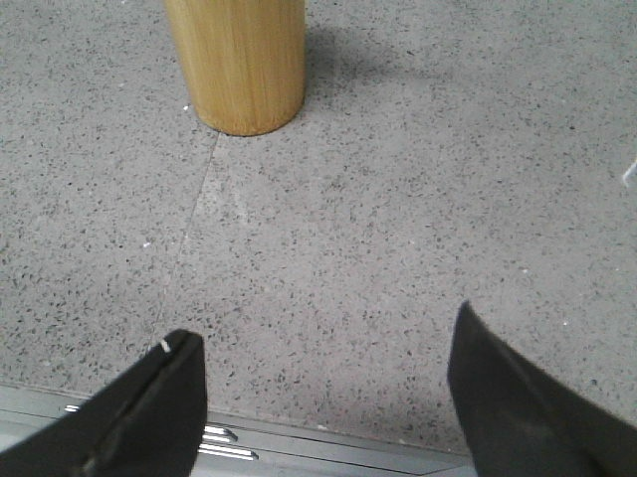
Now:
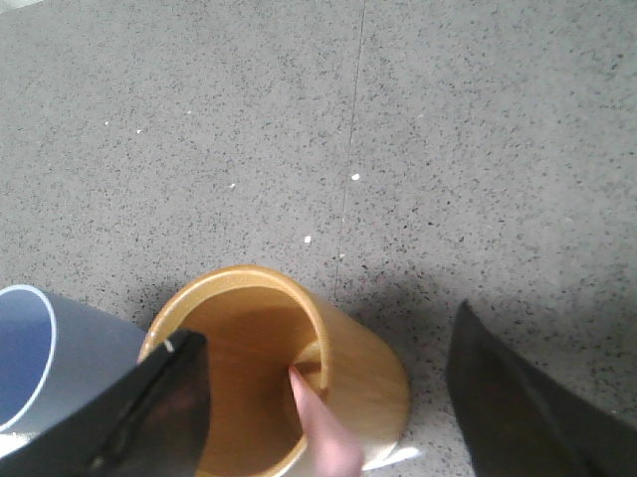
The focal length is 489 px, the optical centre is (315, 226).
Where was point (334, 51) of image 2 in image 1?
out of view
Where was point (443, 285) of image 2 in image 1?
[339, 38]
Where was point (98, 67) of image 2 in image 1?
out of view
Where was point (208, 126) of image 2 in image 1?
out of view
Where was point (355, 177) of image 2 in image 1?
out of view
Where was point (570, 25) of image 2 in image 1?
out of view
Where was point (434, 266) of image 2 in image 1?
[334, 27]
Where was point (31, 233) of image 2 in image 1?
out of view
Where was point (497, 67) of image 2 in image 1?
out of view
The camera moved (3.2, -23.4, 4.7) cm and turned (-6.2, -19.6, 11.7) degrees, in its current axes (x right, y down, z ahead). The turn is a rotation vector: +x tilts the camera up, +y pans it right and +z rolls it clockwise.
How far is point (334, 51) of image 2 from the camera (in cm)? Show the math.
Same point in image 1: out of view, so can't triangulate
Depth by eye ≈ 39.5 cm
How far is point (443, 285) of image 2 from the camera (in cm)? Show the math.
Same point in image 1: (339, 38)
Lens distortion: small
Without the rotation = (339, 38) rotated by (6.2, 19.6, -11.7) degrees = (470, -60)
Disparity in y = -60 − 285 = -345 px
Pixels from centre = -60 − 226 = -286 px
Depth = (focal length × move down − pixels from centre × move ahead) / disparity = (489 × (-23.4) − (-286) × 4.7) / (-345) = (-11442.6 − (-1344.2)) / (-345) = -10098.4 / (-345) = 29.3 cm
